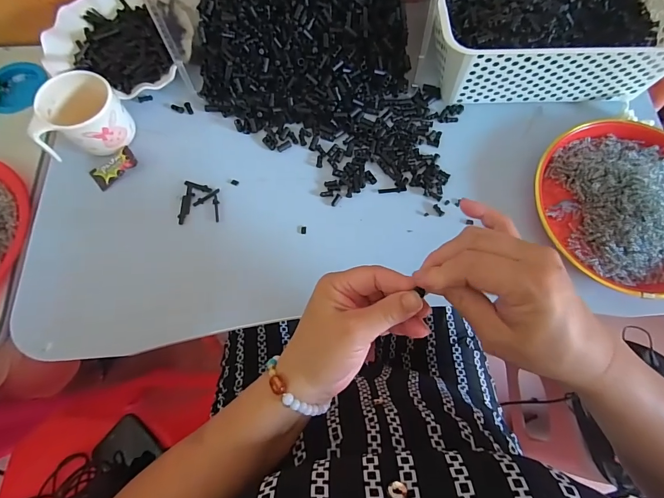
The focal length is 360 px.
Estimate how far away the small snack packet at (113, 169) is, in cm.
43.4
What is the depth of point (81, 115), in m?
0.38
